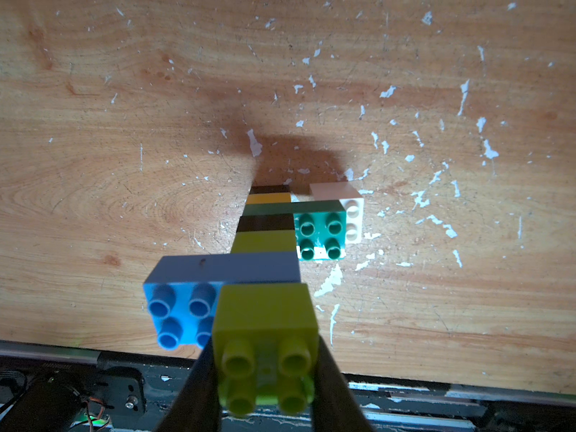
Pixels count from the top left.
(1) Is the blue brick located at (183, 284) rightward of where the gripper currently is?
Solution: No
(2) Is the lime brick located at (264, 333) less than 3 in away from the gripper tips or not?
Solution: Yes
